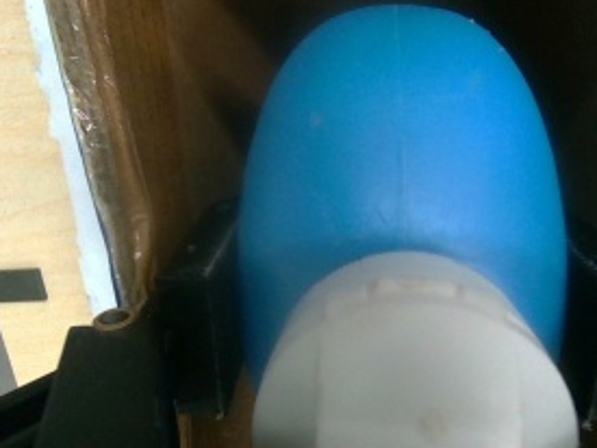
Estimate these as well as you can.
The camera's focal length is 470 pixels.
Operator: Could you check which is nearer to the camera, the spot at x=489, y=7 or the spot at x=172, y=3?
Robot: the spot at x=172, y=3
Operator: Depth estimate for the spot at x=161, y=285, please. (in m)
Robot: 0.073 m
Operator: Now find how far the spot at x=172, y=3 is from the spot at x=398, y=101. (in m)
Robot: 0.054 m
